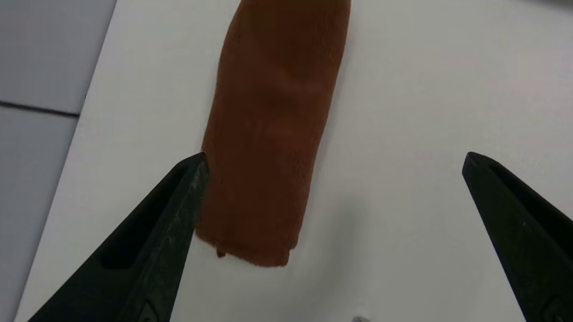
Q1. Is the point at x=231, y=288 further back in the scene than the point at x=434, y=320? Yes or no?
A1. yes

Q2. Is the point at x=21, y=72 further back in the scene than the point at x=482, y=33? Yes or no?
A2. yes

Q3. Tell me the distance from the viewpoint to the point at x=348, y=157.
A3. approx. 8.8 inches

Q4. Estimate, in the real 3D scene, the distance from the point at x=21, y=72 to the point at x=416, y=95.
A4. approx. 11.9 inches

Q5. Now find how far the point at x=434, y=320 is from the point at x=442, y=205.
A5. approx. 2.9 inches

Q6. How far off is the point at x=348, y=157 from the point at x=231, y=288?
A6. approx. 4.8 inches

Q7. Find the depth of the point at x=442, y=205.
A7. approx. 8.3 inches

